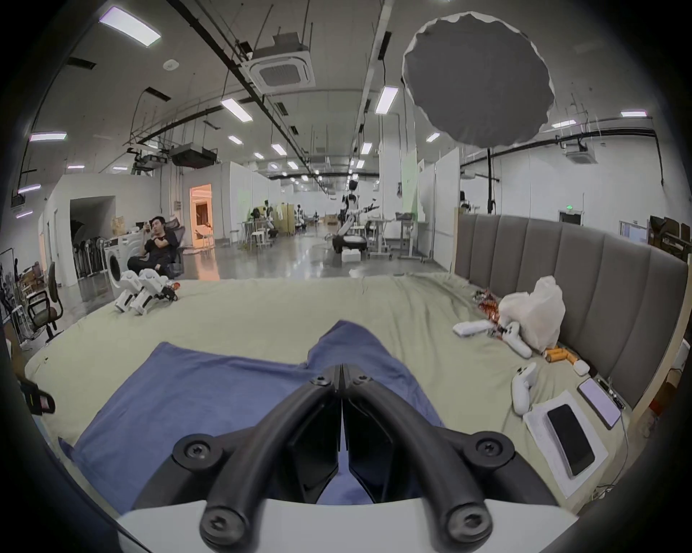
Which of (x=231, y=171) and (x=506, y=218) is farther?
(x=231, y=171)

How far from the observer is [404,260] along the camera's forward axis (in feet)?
12.151

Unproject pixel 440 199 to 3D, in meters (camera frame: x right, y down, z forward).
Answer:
(1.493, -1.234, 2.882)

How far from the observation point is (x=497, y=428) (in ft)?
0.722

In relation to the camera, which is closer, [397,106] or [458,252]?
[458,252]

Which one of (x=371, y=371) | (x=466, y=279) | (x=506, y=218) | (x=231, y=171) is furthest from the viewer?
(x=231, y=171)

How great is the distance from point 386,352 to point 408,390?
0.396ft

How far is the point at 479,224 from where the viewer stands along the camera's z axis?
0.803 metres

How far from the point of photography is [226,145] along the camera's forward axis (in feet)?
17.993

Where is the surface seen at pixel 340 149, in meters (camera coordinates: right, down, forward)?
(-0.234, -4.789, 6.721)

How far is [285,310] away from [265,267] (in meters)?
3.016

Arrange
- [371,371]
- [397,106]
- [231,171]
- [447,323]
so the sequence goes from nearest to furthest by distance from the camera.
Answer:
[371,371]
[447,323]
[397,106]
[231,171]

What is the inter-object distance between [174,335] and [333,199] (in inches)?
266.18

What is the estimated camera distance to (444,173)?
2.590 m

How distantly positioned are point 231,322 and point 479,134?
148.4 centimetres

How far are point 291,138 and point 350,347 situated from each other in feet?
25.905

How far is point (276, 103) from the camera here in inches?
179.85

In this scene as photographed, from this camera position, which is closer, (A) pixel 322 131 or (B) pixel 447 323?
(B) pixel 447 323

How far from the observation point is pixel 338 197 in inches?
260.26

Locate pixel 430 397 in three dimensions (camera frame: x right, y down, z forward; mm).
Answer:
(159, 227, 323)

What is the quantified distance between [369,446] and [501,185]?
27.015ft

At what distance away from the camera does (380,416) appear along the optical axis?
2.44 inches

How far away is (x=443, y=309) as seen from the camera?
663mm
